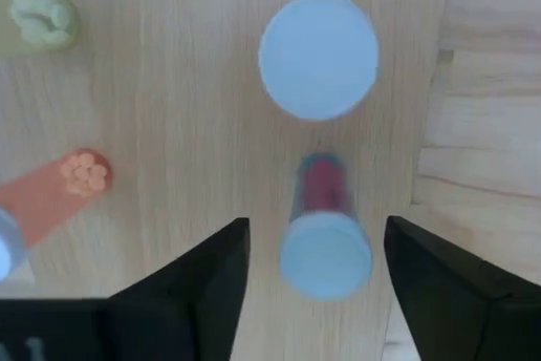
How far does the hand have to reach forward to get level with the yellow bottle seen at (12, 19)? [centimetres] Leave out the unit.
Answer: 4.6
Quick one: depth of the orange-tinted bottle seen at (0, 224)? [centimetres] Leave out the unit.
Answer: 10.3
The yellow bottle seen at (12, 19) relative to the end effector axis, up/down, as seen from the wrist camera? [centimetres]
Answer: 6.5 up
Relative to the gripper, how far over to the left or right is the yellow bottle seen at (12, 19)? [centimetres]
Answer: 11.7 to the left
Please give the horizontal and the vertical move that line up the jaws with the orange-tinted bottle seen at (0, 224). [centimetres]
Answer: 9.9 to the left, 0.5 up
